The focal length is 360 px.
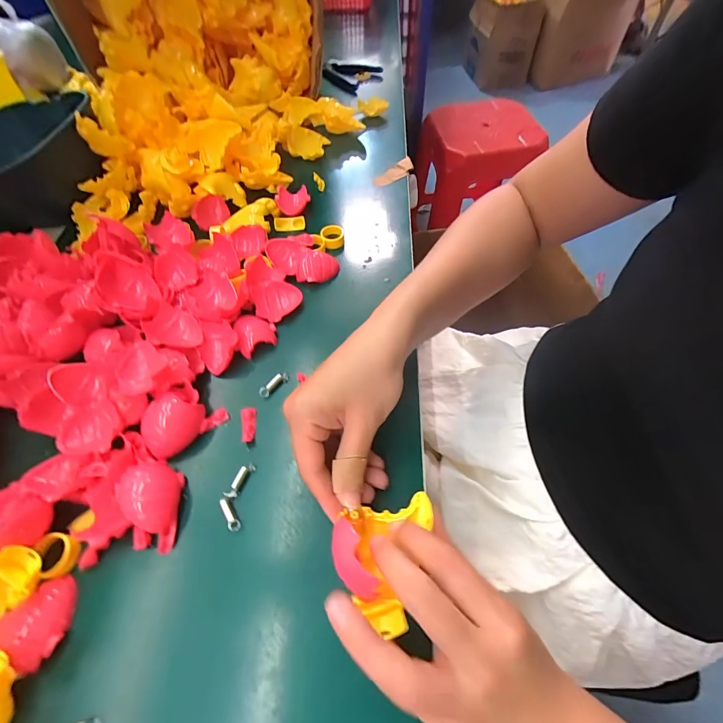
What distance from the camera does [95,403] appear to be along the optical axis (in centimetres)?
26.8

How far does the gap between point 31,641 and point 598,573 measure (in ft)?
1.242

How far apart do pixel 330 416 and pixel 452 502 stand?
182 millimetres

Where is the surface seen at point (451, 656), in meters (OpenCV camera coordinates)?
(0.040, 0.130, 0.158)

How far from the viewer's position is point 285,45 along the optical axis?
0.516 meters

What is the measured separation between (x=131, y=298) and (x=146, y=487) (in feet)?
0.549

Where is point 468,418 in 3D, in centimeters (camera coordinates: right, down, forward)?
(11.0, 5.8, 36.6)

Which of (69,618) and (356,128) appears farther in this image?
(356,128)

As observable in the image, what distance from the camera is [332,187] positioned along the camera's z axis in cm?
43.9

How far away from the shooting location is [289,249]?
0.366 m

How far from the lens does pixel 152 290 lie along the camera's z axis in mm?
316

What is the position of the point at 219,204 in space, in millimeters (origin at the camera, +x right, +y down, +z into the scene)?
(-157, -173, 394)

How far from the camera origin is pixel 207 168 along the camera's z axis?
408 millimetres

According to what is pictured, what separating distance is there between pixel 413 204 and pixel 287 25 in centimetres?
29.9

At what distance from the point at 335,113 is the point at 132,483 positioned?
50.0 centimetres

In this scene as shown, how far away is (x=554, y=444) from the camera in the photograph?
32.7cm

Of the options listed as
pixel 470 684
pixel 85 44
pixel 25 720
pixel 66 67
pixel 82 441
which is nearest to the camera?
pixel 470 684

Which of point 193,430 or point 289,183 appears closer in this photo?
point 193,430

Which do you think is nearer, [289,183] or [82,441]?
[82,441]

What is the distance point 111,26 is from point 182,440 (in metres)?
0.547

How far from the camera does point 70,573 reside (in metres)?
0.229

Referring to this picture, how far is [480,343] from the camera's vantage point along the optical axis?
16.37 inches

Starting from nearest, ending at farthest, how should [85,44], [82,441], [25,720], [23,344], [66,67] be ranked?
[25,720] → [82,441] → [23,344] → [85,44] → [66,67]
